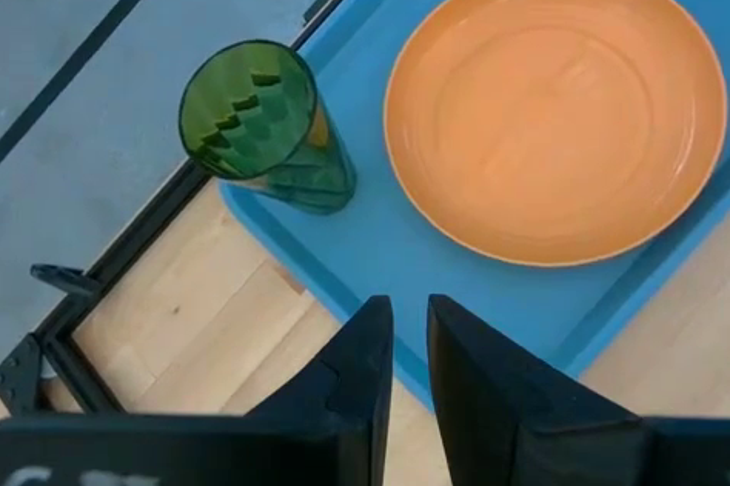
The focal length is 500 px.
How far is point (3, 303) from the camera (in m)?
1.607
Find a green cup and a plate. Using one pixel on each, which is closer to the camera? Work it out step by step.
Green cup: pixel (256, 126), depth ≈ 35.6 cm
Plate: pixel (558, 93), depth ≈ 40.3 cm
Compare the depths: 35.6 < 40.3
Closer to the camera: green cup
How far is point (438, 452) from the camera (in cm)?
38.4
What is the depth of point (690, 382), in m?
0.353
